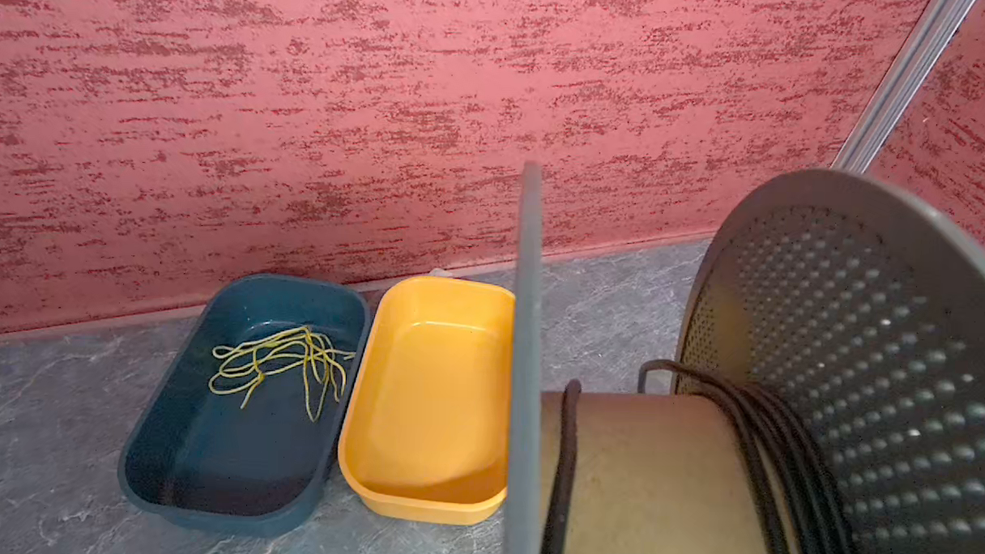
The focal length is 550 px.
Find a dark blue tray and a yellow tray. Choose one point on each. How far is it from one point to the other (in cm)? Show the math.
Dark blue tray: at (222, 466), depth ≈ 51.4 cm
Yellow tray: at (422, 442), depth ≈ 55.8 cm
Offset across the image ≈ 18.0 cm
Depth offset = 55.8 - 51.4 = 4.4 cm
Distance = √(offset across the image² + depth offset²) = √(18.0² + 4.4²) = 18.5 cm
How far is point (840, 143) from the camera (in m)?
0.823
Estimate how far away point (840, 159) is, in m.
0.838
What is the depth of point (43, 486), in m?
0.489
